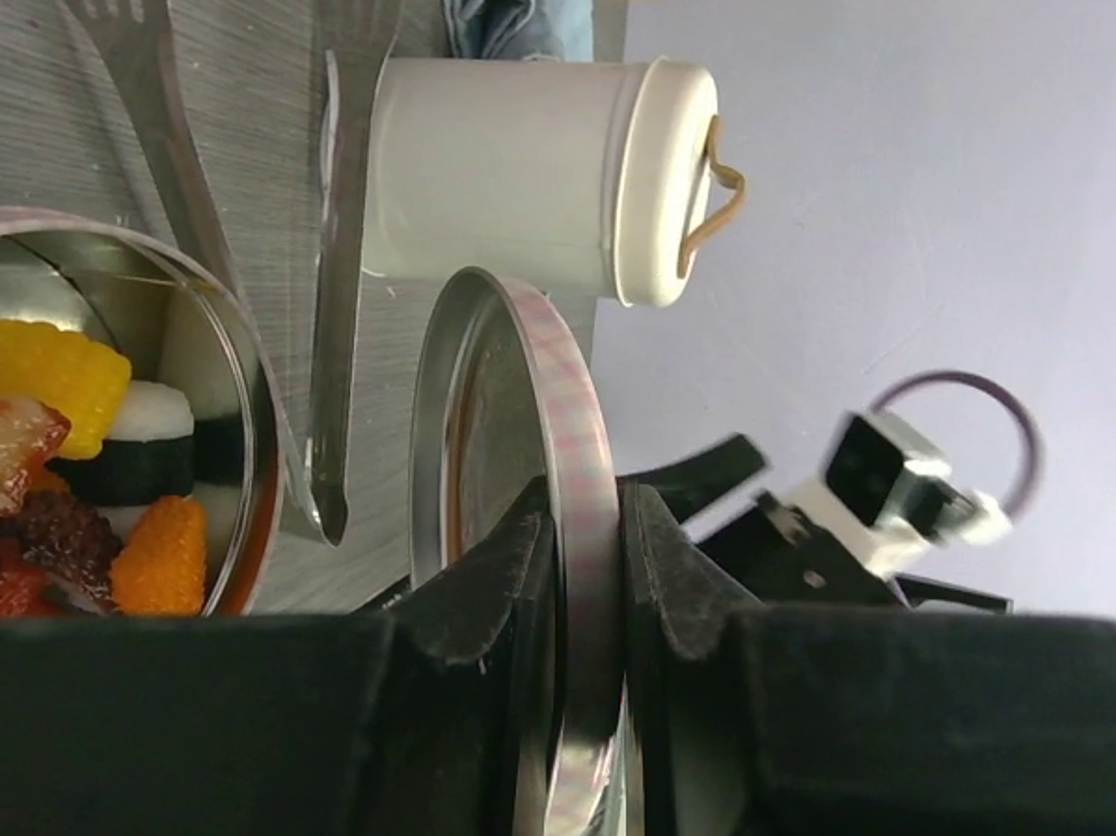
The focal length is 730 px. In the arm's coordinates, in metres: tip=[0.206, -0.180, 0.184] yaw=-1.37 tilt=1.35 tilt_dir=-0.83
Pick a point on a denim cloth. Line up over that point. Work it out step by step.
Denim cloth: at (513, 10)
Spot straight below the gripper: (80, 427)
Offset right in the picture ~ 0.303 m
Offset up in the picture ~ 0.136 m
Picture right, in the arm's axes = (cos(yaw), sin(yaw)) = (cos(-1.37), sin(-1.37)) = (0.199, -0.980)
Picture up, in the arm's axes = (-sin(yaw), cos(yaw)) = (0.980, 0.199)
Move = offset right * picture right + offset up * picture up = 0.303 * (0.199, -0.980) + 0.136 * (0.980, 0.199) = (0.194, -0.270) m
Target = tip + move = (0.206, -0.180) + (0.194, -0.270) = (0.400, -0.450) m
Length of the move = sqrt(0.194**2 + (-0.270)**2) = 0.332 m
Lined up before the move (within 0.02 m)? 0.332 >= 0.02, so no
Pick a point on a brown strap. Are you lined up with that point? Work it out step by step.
Brown strap: at (729, 177)
Spot straight below the gripper: (80, 427)
Offset right in the picture ~ 0.214 m
Offset up in the picture ~ 0.052 m
Picture right, in the arm's axes = (cos(yaw), sin(yaw)) = (cos(-1.37), sin(-1.37)) = (0.199, -0.980)
Picture up, in the arm's axes = (-sin(yaw), cos(yaw)) = (0.980, 0.199)
Move = offset right * picture right + offset up * picture up = 0.214 * (0.199, -0.980) + 0.052 * (0.980, 0.199) = (0.094, -0.199) m
Target = tip + move = (0.206, -0.180) + (0.094, -0.199) = (0.300, -0.379) m
Length of the move = sqrt(0.094**2 + (-0.199)**2) = 0.220 m
Lined up (within 0.02 m)? 0.220 >= 0.02, so no
